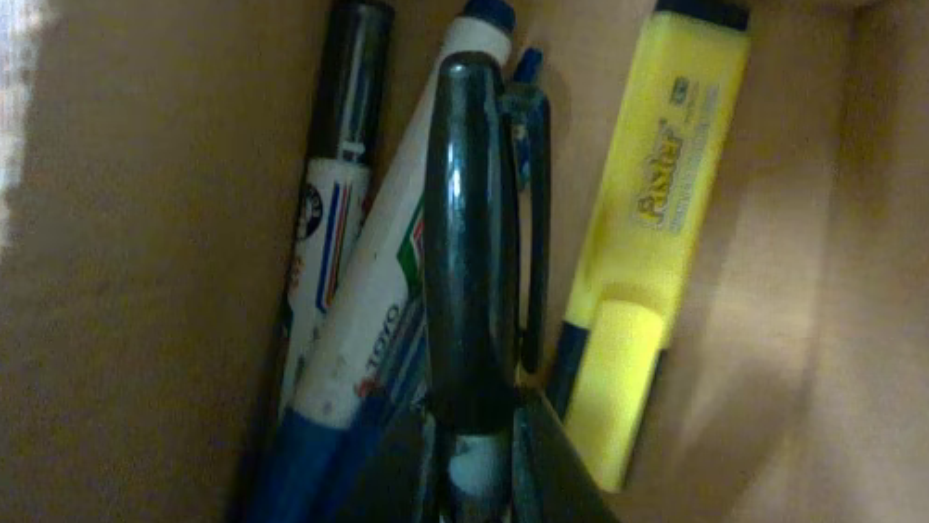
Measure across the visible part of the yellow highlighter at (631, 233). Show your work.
Real span ≈ 2.5 cm
Edges: (590, 222), (692, 250)
Span in the image = √((692 - 590)² + (250 - 222)²) = 106 px
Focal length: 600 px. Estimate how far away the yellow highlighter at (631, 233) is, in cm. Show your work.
Depth = focal length · real span / span in the image = 600 · 2.5 / 106 = 14.2 cm
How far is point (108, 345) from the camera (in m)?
0.072
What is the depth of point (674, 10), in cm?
14.6
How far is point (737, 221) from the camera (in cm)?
15.5
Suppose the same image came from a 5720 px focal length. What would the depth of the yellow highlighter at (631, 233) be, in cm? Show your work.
Depth = focal length · real span / span in the image = 5720 · 2.5 / 106 = 134.9 cm
